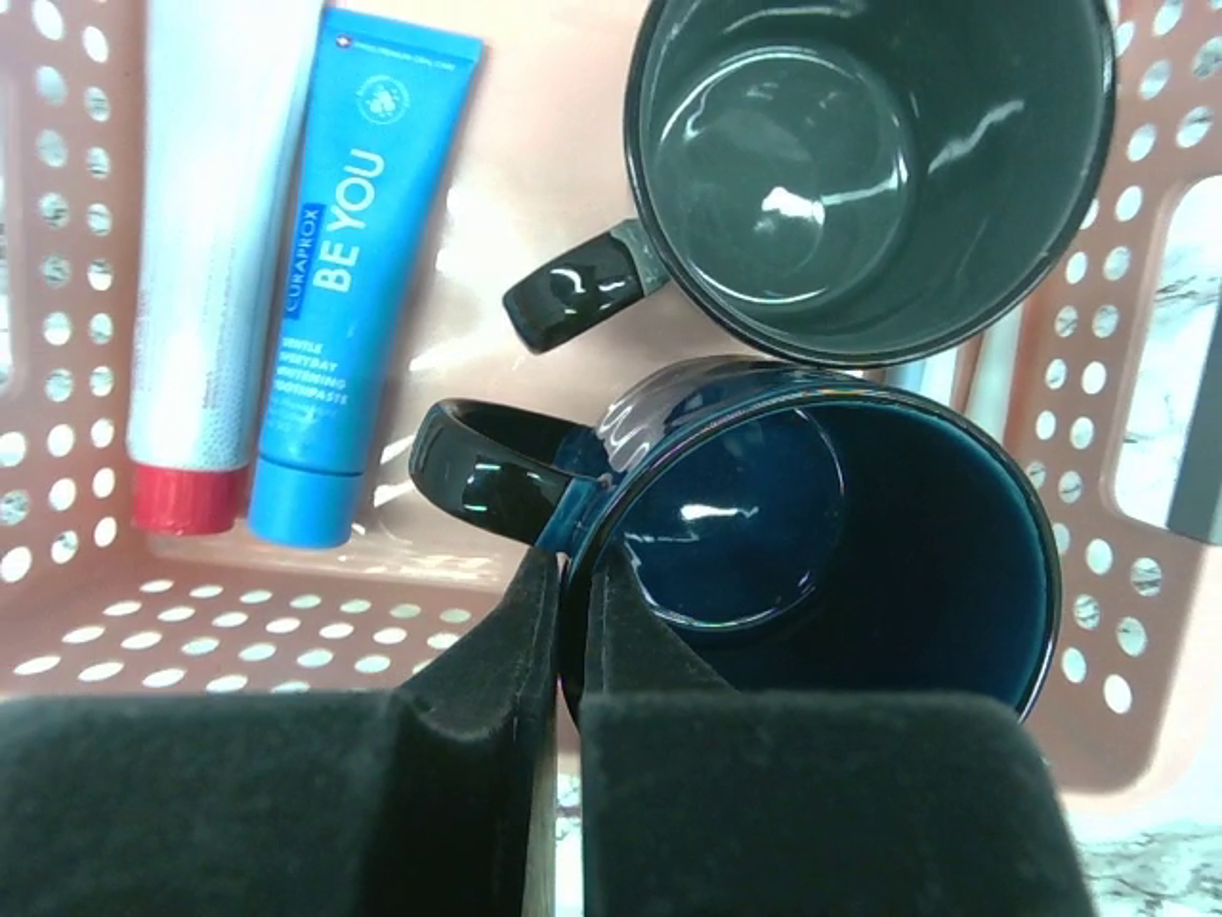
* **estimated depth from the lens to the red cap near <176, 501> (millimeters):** 206
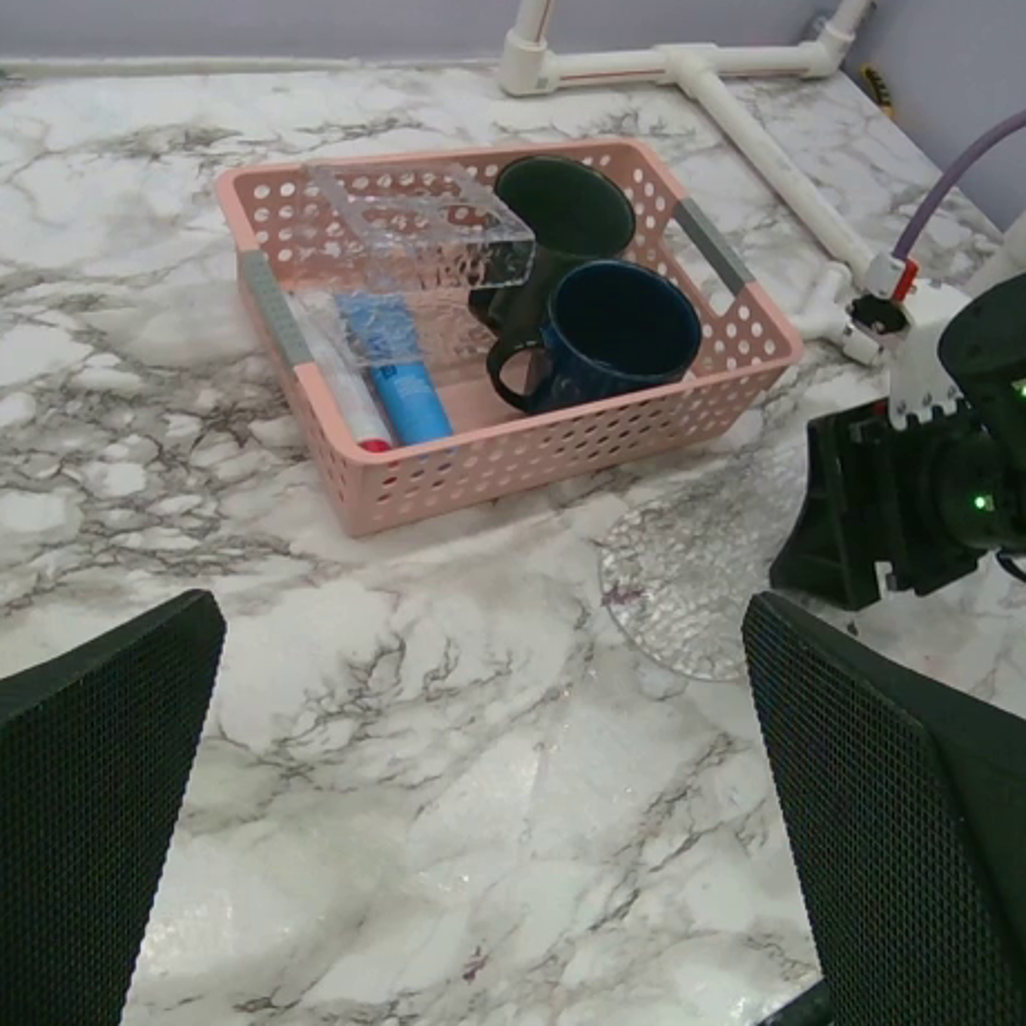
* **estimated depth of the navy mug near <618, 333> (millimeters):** 536
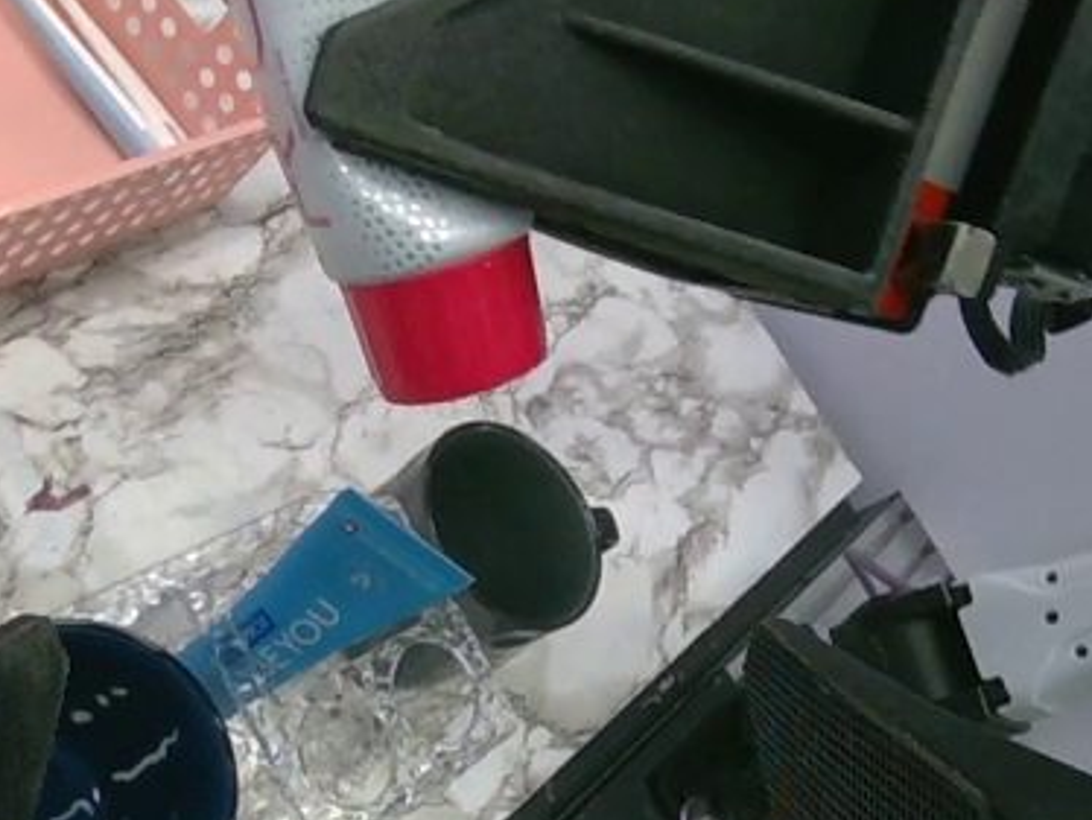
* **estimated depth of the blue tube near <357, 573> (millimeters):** 331
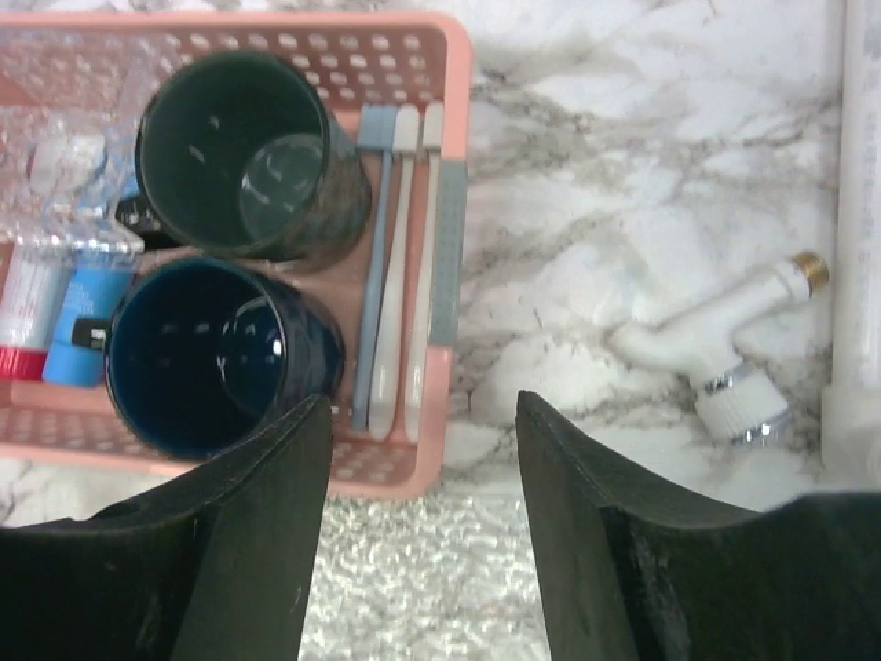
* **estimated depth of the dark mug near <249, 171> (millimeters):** 308
